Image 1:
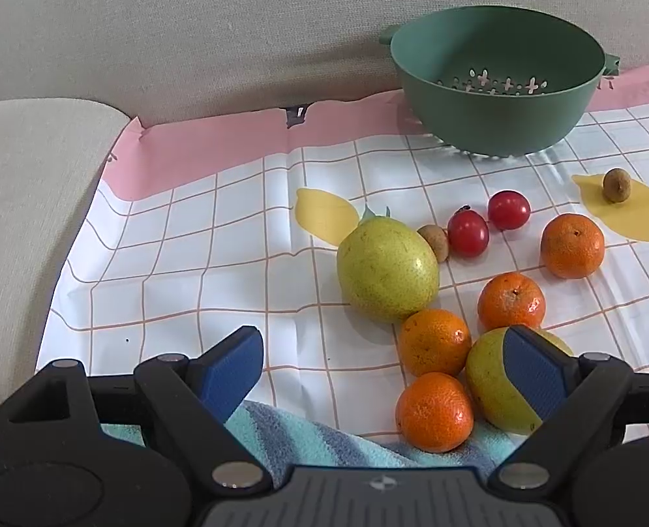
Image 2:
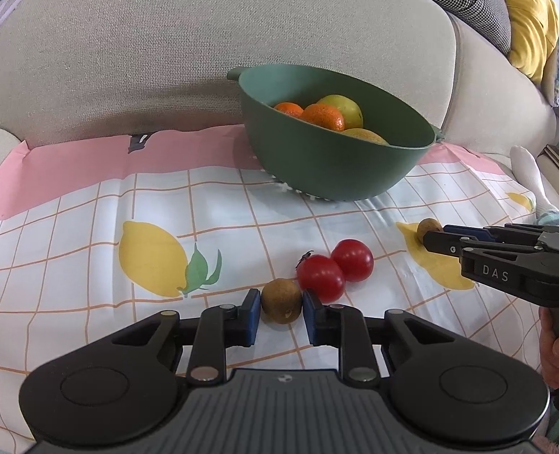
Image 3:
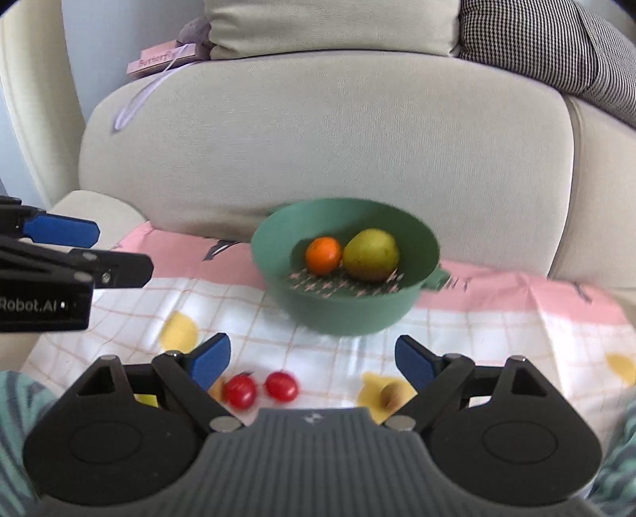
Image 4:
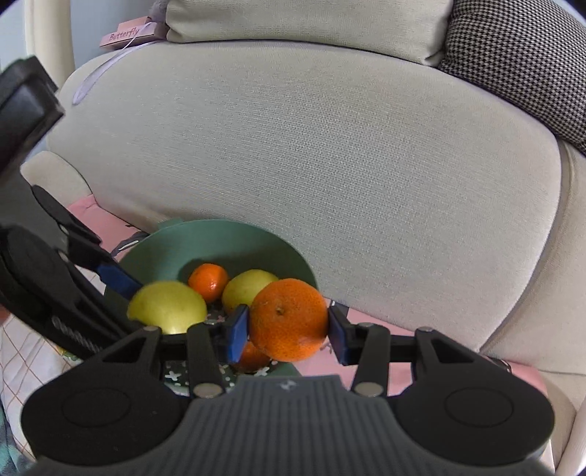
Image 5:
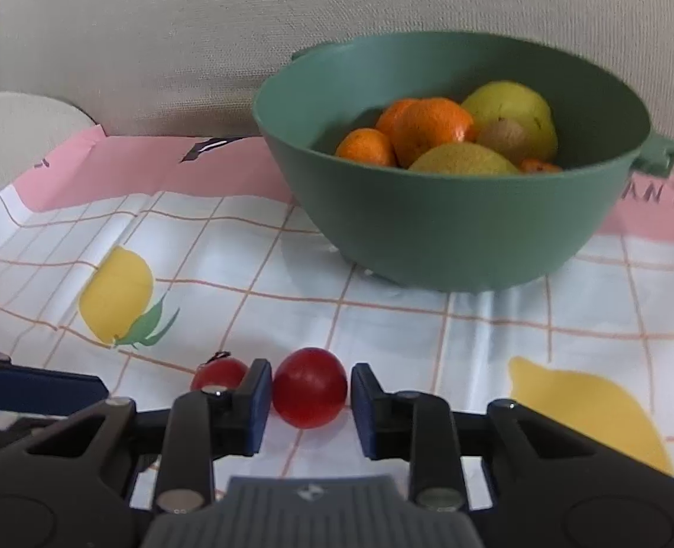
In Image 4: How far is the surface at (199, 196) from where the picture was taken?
334 mm
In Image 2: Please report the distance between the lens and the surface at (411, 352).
65 mm
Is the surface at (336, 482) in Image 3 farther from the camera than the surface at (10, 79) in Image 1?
nope
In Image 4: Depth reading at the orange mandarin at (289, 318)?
125 mm
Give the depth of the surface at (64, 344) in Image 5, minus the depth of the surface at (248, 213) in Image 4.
-112 mm
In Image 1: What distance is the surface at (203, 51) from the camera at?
497 mm
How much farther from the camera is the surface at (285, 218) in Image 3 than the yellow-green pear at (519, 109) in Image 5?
140 mm
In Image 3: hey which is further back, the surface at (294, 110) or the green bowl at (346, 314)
the surface at (294, 110)
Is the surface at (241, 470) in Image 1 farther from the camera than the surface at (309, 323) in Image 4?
nope
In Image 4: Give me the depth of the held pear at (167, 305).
171 mm
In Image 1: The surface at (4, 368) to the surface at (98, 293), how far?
104 mm
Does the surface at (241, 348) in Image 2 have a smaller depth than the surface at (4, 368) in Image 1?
yep
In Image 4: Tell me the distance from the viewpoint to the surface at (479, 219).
241 mm
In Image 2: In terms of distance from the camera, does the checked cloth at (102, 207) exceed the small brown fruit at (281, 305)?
yep
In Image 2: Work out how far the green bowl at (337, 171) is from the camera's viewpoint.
194 mm
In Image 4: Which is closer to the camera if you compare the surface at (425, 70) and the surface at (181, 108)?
the surface at (425, 70)
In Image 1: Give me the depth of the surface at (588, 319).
307 mm
